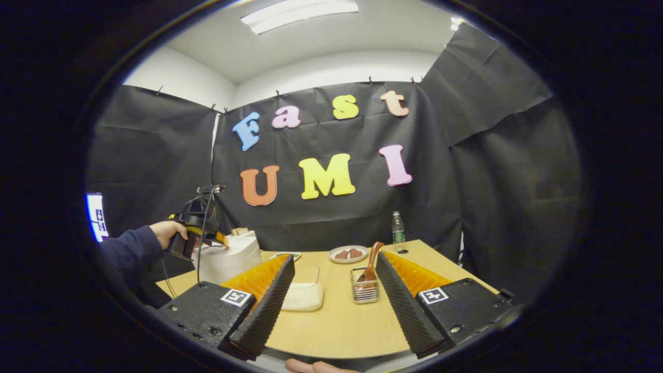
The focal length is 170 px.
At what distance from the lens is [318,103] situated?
1.161m

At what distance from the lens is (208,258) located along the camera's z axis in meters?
0.377

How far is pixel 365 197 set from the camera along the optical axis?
1058 millimetres

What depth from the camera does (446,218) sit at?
0.935 metres

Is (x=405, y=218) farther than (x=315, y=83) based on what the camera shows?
No

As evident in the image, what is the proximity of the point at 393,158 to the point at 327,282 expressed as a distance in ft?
3.017

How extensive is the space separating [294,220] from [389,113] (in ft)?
3.727

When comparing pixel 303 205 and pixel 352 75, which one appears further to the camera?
pixel 352 75

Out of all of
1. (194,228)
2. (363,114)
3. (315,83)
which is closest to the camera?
(194,228)

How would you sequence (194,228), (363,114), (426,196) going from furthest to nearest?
1. (363,114)
2. (426,196)
3. (194,228)

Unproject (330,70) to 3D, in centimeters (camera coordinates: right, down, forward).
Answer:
(-2.1, -151.6, 139.4)

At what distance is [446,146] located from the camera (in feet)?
3.190

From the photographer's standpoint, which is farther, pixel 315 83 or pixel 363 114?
pixel 315 83

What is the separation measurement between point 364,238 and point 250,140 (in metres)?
1.180

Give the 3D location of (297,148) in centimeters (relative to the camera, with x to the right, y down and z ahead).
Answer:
(-25.7, -34.3, 114.9)

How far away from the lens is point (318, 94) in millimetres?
1168

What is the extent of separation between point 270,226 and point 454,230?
1.319m

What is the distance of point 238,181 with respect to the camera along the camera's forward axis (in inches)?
42.98

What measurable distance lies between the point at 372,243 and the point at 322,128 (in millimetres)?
987

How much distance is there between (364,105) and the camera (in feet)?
3.726

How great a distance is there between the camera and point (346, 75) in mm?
1355

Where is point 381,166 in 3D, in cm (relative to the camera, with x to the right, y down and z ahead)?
(32.5, -18.2, 105.9)

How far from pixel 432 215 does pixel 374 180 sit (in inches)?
19.28
